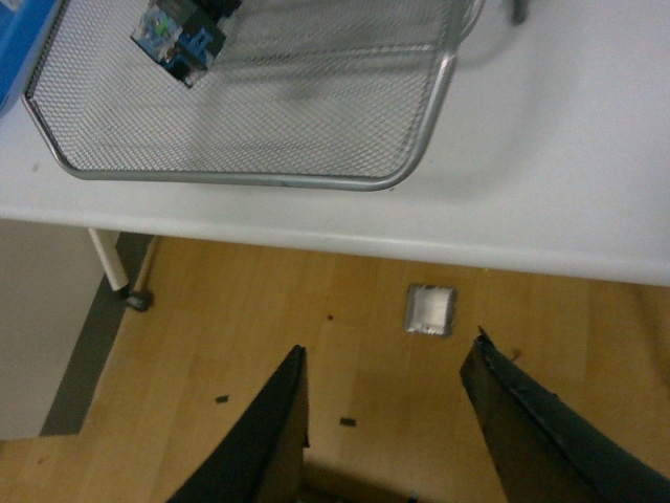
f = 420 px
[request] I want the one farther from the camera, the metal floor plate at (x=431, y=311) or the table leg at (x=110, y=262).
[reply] the table leg
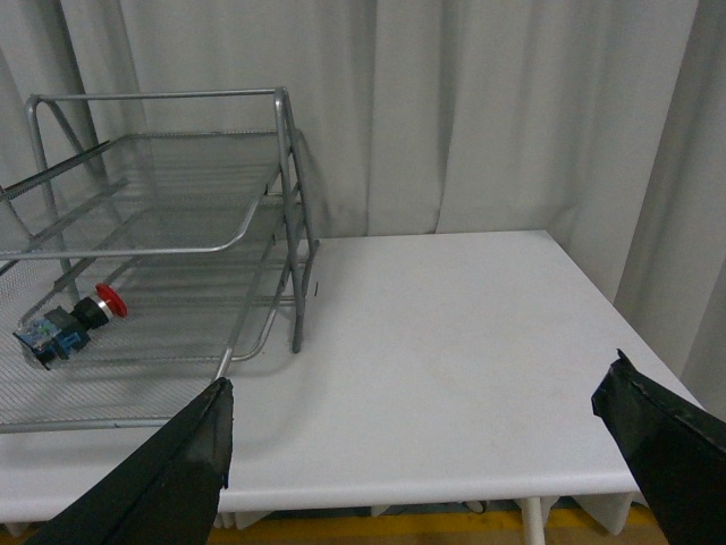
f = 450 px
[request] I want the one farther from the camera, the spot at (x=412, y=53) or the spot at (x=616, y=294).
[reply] the spot at (x=616, y=294)
